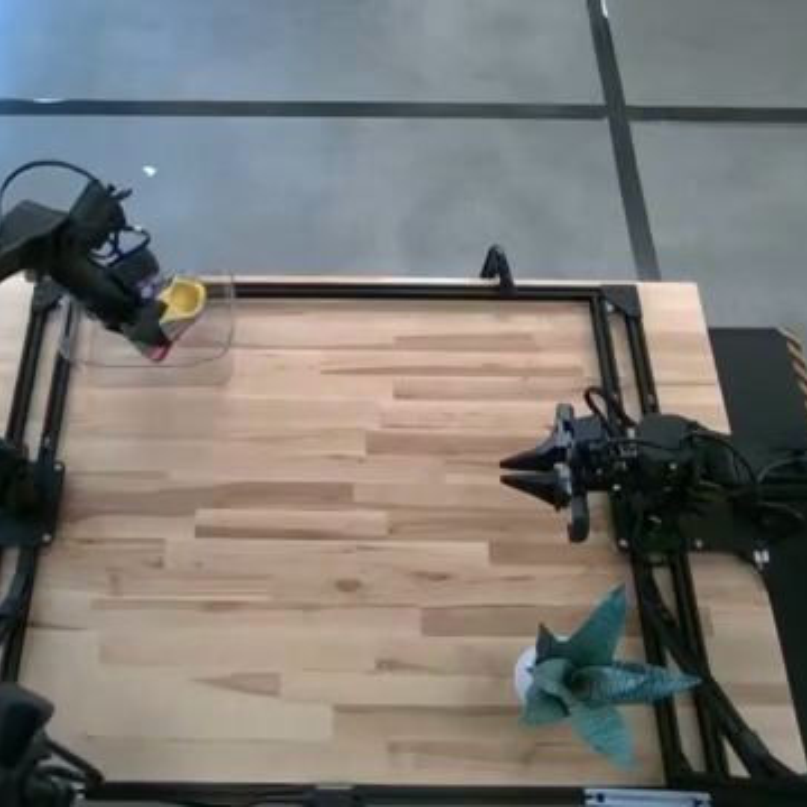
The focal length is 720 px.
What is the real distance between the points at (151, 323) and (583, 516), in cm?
57.6
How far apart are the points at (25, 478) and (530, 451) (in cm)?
66.4
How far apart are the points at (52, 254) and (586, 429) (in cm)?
65.6
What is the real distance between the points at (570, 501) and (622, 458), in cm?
9.0
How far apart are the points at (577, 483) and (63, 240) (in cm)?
67.9
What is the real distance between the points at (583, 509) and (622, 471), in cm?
7.5
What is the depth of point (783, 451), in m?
0.846
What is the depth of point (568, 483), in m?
0.873
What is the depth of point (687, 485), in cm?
89.7
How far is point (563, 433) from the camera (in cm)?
90.8
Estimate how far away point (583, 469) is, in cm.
85.6
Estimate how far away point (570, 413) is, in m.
0.914
